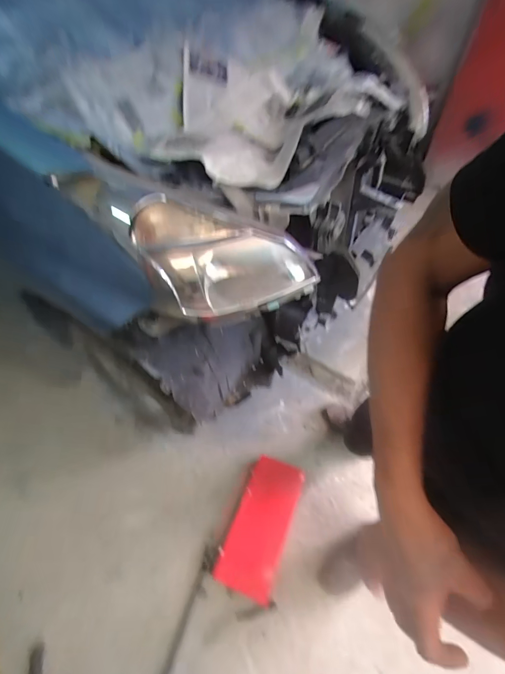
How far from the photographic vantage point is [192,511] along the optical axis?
116.0 cm

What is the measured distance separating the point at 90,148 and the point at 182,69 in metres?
0.360

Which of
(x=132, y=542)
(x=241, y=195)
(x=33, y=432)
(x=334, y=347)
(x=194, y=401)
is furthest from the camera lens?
(x=334, y=347)

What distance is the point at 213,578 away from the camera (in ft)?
3.499

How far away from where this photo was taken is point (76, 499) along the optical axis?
49.29 inches

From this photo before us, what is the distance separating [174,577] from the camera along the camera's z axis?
1069mm

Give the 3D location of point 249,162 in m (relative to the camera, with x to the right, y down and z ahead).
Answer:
(-0.006, -0.407, 0.771)

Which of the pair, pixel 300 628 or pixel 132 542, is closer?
pixel 300 628

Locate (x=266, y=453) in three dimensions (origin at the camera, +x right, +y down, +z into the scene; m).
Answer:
(0.054, 0.463, 1.314)

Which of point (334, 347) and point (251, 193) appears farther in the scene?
point (334, 347)

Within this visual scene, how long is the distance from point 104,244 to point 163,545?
3.269ft

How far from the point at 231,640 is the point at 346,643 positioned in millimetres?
338

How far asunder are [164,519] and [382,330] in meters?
1.110

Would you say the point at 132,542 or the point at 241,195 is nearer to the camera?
the point at 241,195

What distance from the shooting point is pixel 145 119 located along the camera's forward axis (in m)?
0.862

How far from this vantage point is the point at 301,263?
735 millimetres

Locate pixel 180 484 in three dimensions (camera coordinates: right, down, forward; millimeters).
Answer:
(-265, 540, 1218)

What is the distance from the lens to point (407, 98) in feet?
3.474

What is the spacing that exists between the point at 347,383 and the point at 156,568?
39.09 inches

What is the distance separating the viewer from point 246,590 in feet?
3.442

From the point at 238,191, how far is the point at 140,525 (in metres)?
1.138

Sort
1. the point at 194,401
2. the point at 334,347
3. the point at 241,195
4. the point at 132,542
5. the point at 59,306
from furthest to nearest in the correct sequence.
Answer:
the point at 334,347 > the point at 132,542 > the point at 194,401 > the point at 59,306 > the point at 241,195

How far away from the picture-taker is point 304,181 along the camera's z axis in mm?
746
